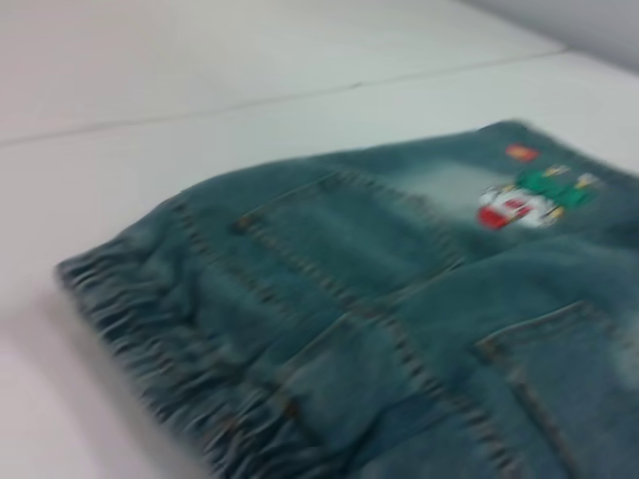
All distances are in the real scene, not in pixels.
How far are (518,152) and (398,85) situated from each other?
175 mm

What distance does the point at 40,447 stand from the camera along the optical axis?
0.264 m

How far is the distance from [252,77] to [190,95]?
9.1 centimetres

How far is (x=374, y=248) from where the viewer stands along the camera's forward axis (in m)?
0.400

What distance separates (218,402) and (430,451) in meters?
0.097

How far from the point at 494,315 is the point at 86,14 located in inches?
23.49

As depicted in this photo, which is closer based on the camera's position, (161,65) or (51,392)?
(51,392)

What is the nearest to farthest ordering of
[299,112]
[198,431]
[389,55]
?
1. [198,431]
2. [299,112]
3. [389,55]

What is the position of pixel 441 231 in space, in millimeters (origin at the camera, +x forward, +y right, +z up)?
(435, 92, 8)

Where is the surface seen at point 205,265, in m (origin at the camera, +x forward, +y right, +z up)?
(0.352, -0.062, -0.014)

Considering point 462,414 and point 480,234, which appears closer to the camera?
point 462,414

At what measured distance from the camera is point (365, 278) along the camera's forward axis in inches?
14.62

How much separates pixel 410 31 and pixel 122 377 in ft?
2.425

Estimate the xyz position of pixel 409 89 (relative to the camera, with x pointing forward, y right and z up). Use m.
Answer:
(0.696, 0.111, 0.175)

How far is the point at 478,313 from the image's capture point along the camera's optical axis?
1.090ft

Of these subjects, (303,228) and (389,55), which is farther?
(389,55)

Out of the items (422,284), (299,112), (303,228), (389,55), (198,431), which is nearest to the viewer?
(198,431)

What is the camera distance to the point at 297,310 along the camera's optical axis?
0.335 metres

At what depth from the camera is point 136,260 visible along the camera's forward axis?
1.118 ft

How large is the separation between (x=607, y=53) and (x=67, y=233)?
905 mm

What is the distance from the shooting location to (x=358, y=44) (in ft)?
2.621

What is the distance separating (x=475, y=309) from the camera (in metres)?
0.334

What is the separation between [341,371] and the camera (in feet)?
0.963
